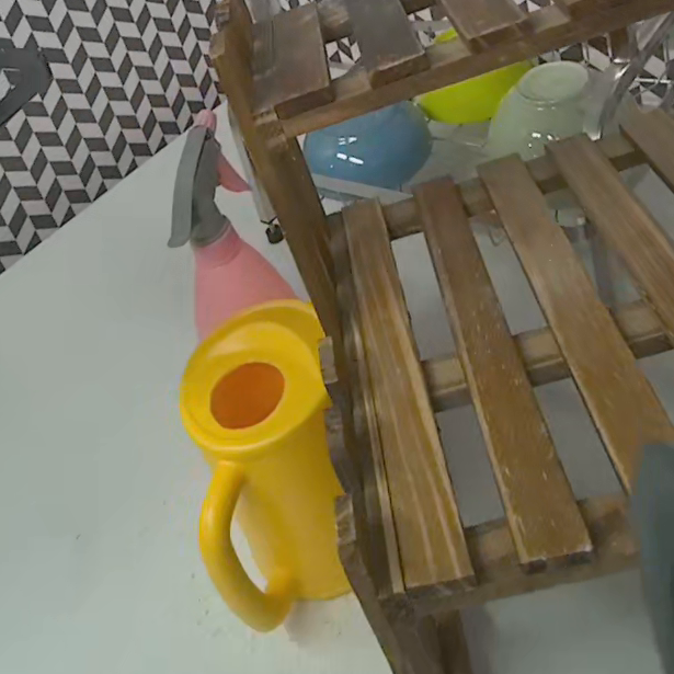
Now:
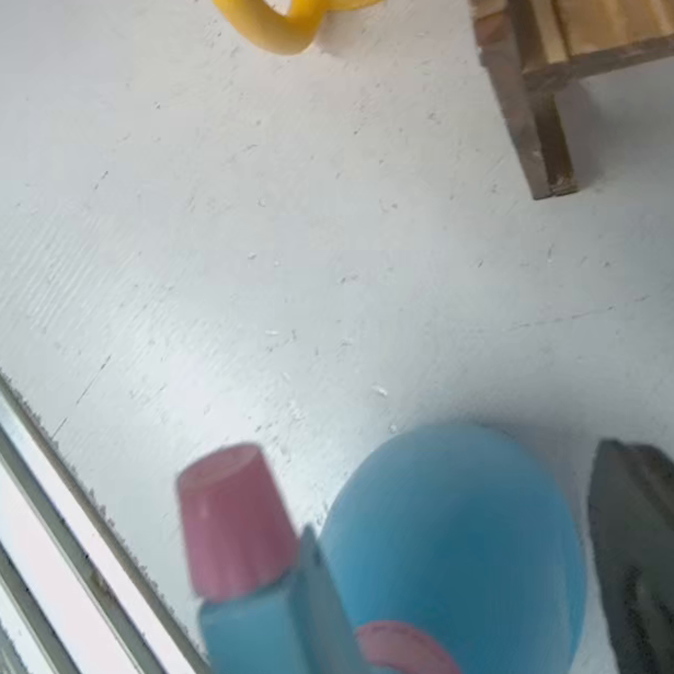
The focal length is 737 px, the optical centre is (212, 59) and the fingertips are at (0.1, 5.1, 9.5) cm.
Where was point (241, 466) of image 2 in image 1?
out of view
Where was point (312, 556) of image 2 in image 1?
out of view
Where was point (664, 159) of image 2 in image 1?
out of view
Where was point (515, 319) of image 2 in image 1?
out of view
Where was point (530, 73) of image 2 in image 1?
[385, 601]
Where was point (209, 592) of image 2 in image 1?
out of view
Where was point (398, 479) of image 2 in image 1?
out of view
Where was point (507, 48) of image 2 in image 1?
[356, 570]
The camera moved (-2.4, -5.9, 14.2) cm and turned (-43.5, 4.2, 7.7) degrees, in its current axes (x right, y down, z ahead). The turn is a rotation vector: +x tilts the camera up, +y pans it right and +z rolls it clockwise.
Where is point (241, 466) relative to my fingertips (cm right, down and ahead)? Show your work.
Same point in image 1: out of view, so can't triangulate
Estimated depth ≈ 10.0 cm
Right of the camera ≈ 0.4 cm
Down from the camera ≈ 5.2 cm
Offset = (right, down, depth) - fingertips = (0.4, 5.2, 10.0) - (0.1, 5.1, 9.5) = (0.3, 0.1, 0.5) cm
Between the fingers? yes
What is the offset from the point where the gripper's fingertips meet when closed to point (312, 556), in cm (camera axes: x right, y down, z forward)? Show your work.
Same point in image 1: out of view, so can't triangulate
Estimated depth ≈ 10.4 cm
Right of the camera ≈ 1.4 cm
Down from the camera ≈ 6.5 cm
Offset = (right, down, depth) - fingertips = (1.4, 6.5, 10.4) - (0.1, 5.1, 9.5) = (1.3, 1.4, 0.9) cm
Between the fingers? maybe
